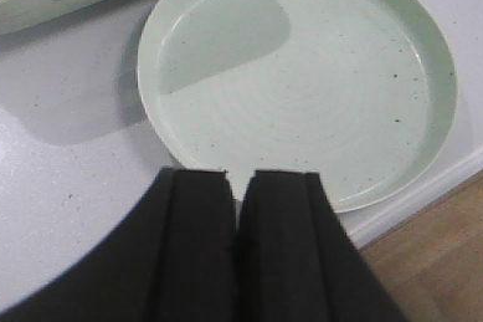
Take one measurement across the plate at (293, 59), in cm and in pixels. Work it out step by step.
True size ≈ 18.4 cm
Opposite edges: (138, 55), (455, 95)
Size in pixels = √((455 - 138)² + (95 - 55)²) = 320 px
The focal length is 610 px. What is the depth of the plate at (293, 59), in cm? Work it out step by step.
Distance = focal length · true size / size in pixels = 610 · 18.4 / 320 = 35.1 cm
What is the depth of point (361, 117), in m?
0.352
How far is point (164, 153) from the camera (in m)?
0.336
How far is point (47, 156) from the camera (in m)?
0.333
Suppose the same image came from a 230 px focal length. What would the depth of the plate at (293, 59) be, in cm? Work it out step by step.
Distance = focal length · true size / size in pixels = 230 · 18.4 / 320 = 13.2 cm
